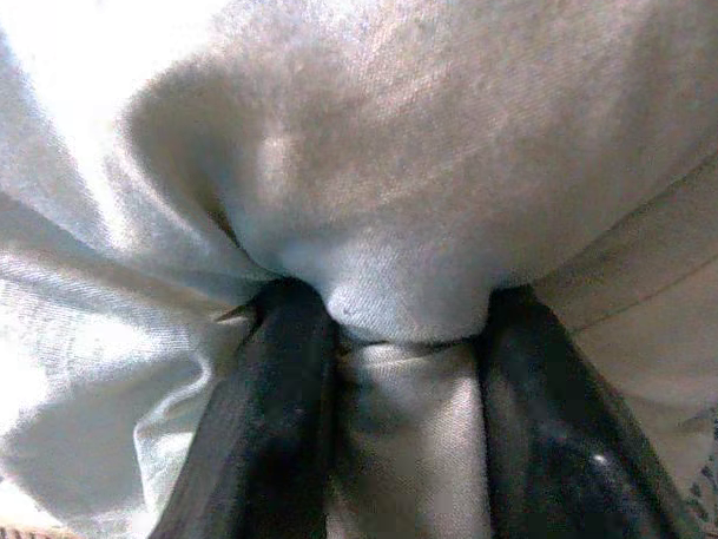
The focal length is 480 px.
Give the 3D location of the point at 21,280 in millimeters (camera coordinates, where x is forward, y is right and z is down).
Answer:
(74, -52, 2)

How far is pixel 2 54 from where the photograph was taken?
0.060 m

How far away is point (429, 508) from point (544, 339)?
30mm

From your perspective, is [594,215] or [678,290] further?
[678,290]

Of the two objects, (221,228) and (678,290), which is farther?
(678,290)

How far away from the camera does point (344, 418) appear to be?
75 mm

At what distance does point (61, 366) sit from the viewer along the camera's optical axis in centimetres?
8.2

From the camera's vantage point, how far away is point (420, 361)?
70 millimetres

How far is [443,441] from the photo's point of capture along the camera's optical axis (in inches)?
2.81

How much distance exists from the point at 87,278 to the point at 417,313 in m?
0.049

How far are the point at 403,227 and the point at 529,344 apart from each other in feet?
0.078

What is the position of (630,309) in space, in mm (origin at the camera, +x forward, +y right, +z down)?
(90, 51, 8)

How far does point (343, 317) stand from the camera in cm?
7.0

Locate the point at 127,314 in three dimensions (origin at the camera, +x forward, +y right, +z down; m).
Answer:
(0.074, -0.036, 0.007)

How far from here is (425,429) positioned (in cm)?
7.2

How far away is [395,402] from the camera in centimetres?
7.2

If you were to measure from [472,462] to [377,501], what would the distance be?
0.052 feet

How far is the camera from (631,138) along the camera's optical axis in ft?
0.188

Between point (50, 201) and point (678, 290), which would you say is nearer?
point (50, 201)

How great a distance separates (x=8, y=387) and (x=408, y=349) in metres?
0.070
